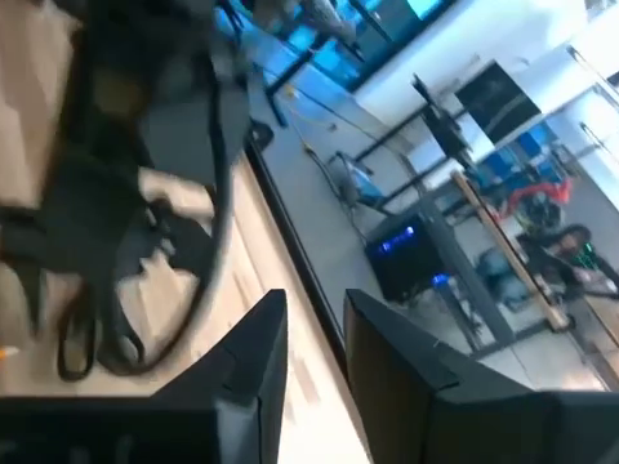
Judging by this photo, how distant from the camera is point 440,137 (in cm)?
314.0

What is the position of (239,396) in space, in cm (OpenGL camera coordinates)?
(-1.0, -2.2, -5.6)

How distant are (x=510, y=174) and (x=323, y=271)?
1.937 metres

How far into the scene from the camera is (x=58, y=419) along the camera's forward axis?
3.3cm

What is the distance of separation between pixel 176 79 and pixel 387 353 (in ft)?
0.563

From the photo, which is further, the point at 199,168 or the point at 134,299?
the point at 134,299

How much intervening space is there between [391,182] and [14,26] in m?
3.711

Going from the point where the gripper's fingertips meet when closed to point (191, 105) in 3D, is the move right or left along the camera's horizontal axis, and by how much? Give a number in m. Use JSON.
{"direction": "left", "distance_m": 0.062}

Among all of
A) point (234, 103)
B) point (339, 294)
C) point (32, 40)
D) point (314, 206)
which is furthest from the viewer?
point (314, 206)

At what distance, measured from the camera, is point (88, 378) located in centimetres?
30.5

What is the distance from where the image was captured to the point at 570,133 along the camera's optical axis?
168.17 inches

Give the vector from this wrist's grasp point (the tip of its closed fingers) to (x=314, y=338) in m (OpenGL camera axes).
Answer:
(0.001, -0.124, -0.454)

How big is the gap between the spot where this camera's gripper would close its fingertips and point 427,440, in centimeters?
5.2

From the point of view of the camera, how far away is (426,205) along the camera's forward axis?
3112 mm

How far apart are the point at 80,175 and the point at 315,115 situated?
3888 mm

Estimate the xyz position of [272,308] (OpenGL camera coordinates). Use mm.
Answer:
(-8, -17, -91)

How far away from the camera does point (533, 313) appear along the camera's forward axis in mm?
2863

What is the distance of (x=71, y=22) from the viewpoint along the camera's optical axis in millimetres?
521

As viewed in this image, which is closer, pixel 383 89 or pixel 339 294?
pixel 339 294

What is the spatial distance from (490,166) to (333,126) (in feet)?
5.009

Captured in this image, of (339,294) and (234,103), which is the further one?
(339,294)

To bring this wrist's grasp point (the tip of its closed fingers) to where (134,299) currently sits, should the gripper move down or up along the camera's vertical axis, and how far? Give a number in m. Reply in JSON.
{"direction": "down", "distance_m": 0.044}

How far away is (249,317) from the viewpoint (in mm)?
84

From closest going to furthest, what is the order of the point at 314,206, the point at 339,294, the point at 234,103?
the point at 234,103, the point at 339,294, the point at 314,206

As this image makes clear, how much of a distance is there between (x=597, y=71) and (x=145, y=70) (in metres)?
5.321

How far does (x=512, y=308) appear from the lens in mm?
2988

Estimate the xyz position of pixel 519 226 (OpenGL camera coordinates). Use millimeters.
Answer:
(1489, 41, -3074)
